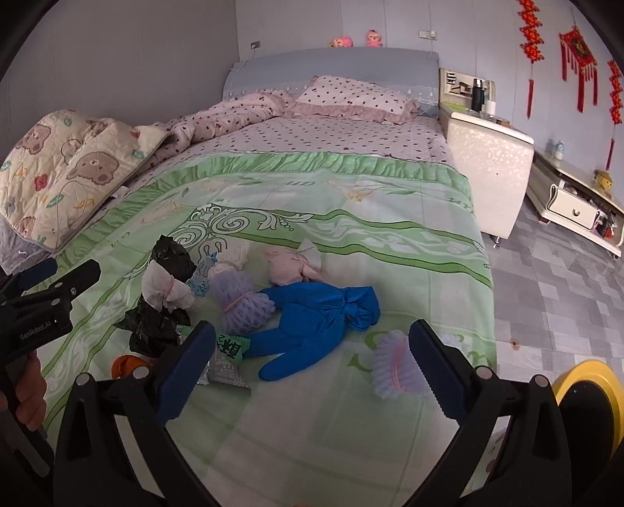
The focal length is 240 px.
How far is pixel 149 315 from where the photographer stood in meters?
0.212

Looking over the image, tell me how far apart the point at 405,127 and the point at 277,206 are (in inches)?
39.13

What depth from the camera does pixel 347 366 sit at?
0.203 m

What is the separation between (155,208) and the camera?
519 mm

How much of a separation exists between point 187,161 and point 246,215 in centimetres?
56.6

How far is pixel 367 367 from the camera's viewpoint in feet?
0.653

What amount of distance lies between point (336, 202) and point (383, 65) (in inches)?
66.90

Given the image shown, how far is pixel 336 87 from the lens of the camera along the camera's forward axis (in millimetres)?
1345

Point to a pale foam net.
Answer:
(392, 369)

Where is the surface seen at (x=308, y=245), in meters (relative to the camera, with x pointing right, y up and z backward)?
(-0.006, 0.010, -0.318)

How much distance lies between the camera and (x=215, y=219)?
44.6 centimetres

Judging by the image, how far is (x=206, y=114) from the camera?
1.410 m

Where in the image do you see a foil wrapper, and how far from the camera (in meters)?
(226, 369), 0.177 meters

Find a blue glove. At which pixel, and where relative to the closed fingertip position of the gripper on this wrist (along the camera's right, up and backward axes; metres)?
(312, 328), offset (-0.002, -0.032, -0.082)

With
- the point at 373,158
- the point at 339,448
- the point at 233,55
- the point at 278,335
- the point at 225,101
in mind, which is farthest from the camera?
the point at 233,55

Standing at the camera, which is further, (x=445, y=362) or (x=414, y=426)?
(x=414, y=426)

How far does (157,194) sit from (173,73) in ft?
5.746

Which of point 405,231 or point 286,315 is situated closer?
point 286,315

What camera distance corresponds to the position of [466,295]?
0.800 feet

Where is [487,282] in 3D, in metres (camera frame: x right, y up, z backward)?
(0.237, -0.039, -0.261)

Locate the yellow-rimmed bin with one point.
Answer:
[585, 394]
